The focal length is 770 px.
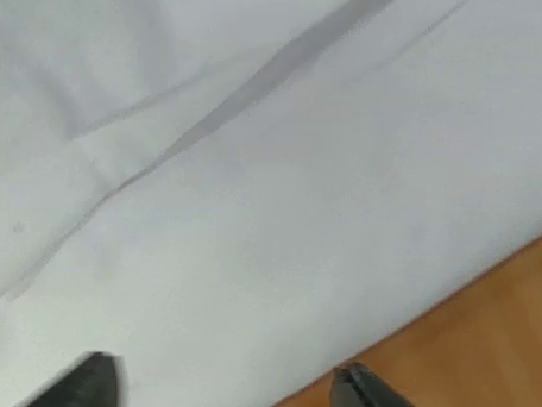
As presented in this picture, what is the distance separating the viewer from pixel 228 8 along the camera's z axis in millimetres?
246

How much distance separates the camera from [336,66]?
24.5cm

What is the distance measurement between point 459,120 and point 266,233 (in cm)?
6.9

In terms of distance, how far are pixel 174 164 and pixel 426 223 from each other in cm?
8.3

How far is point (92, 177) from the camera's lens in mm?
257

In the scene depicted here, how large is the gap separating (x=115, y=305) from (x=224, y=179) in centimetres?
5.8

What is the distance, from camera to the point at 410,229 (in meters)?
0.25

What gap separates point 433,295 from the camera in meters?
0.25

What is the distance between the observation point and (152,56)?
0.821ft

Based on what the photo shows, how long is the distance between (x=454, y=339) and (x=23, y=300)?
14.8 centimetres

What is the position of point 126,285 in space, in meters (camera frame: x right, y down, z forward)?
(-0.050, 0.028, 0.260)

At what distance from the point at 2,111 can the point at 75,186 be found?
35 millimetres

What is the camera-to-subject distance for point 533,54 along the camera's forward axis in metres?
0.24

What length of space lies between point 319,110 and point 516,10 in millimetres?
64

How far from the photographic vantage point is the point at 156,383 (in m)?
0.26

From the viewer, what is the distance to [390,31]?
24.2cm

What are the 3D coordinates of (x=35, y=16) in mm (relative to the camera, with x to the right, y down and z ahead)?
(-77, -60, 253)

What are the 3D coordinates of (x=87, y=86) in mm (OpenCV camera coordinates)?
(-60, -38, 254)
